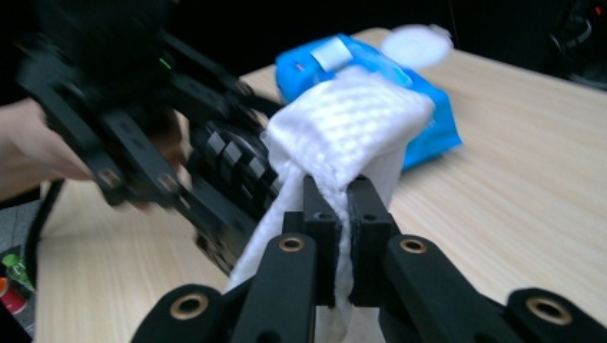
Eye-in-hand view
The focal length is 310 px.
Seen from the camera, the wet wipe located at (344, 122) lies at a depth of 10 cm.
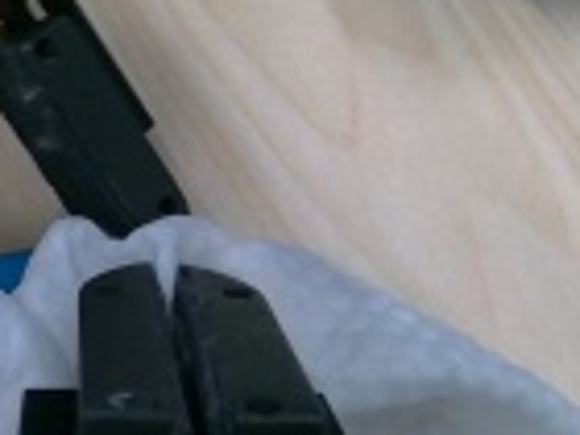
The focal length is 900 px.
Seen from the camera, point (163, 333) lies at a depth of 8 cm.
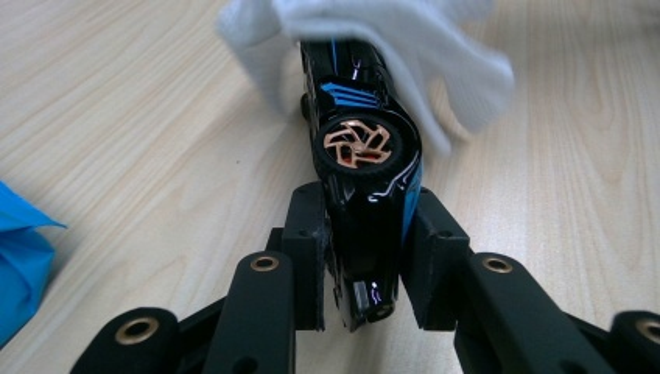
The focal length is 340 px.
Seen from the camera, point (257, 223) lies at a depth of 15 cm.
